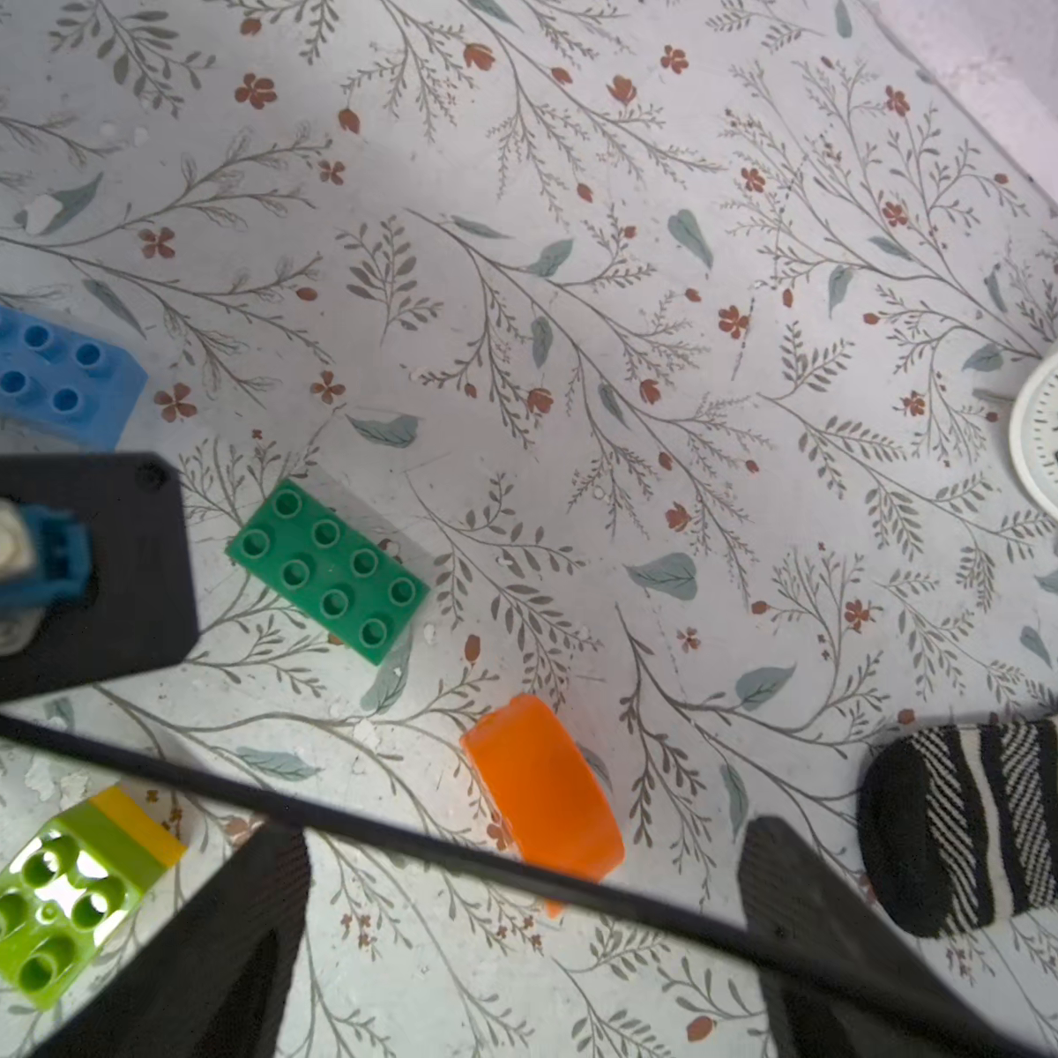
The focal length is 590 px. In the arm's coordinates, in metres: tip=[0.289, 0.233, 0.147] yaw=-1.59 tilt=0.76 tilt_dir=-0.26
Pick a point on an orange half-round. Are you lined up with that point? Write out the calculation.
Orange half-round: pixel (540, 788)
Where the gripper would land, going straight down: (445, 762)
Error right in the image ≈ 0.027 m
Error up in the image ≈ -0.003 m
Image right, in the arm's axes = (cos(yaw), sin(yaw)) = (cos(-1.59), sin(-1.59)) = (-0.019, -1.000)
Image up, in the arm's axes = (-sin(yaw), cos(yaw)) = (1.000, -0.019)
Move = error right · image right + error up · image up = 0.027 · (-0.019, -1.000) + (-0.003) · (1.000, -0.019) = (-0.004, -0.027) m
New position = tip + move = (0.289, 0.233) + (-0.004, -0.027) = (0.285, 0.206) m
Distance to move = √((-0.004)² + (-0.027)²) = 0.027 m
Lined up (within 0.02 m)? 0.027 ≥ 0.02, so no
